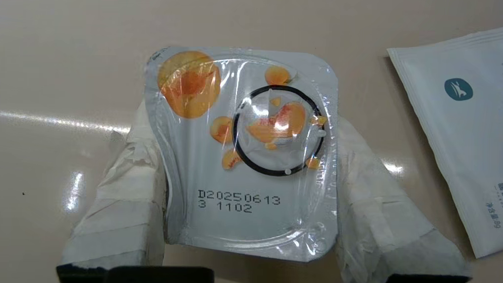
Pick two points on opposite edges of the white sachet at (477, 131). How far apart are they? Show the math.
True size ≈ 9.8 cm
Endpoints: (459, 38), (500, 250)
Size in pixels = √((500 - 459)² + (250 - 38)²) = 216 px
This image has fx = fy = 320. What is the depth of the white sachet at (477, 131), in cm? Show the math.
Depth = focal length × true size / size in pixels = 320 × 9.8 / 216 = 14.5 cm
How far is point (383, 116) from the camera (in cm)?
15.6
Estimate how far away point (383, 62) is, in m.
0.163
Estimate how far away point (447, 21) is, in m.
0.164
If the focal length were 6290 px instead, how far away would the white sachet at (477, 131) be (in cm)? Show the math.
Depth = focal length × true size / size in pixels = 6290 × 9.8 / 216 = 285.4 cm
